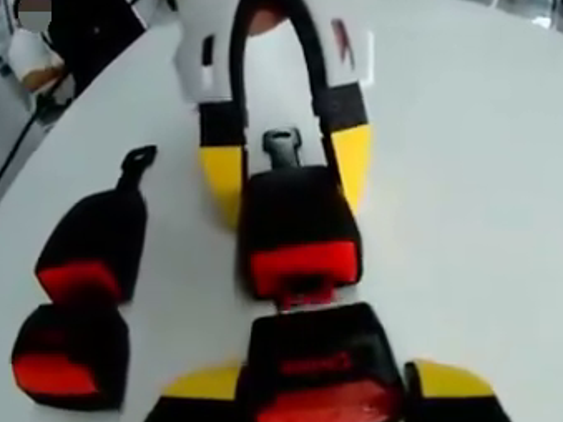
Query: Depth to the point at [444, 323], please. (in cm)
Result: The point at [444, 323] sits about 13.4 cm away.
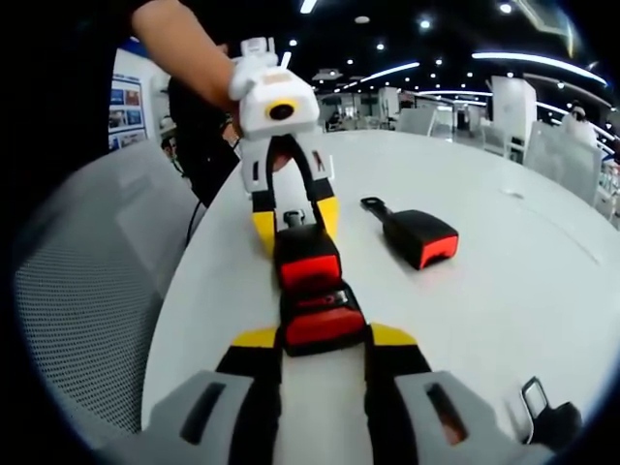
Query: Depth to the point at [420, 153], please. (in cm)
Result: The point at [420, 153] sits about 59.9 cm away.
